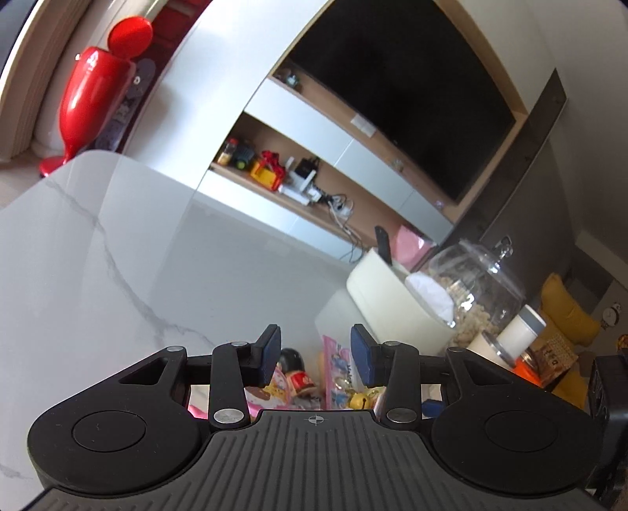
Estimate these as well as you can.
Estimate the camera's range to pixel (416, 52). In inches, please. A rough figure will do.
55 in.
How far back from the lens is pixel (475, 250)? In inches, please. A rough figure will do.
22 in.
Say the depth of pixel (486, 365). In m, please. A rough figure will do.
0.07 m.
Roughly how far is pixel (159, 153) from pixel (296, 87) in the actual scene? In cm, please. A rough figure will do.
81 cm.
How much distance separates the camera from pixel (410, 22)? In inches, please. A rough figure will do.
50 in.
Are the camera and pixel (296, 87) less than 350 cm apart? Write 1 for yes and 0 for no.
1
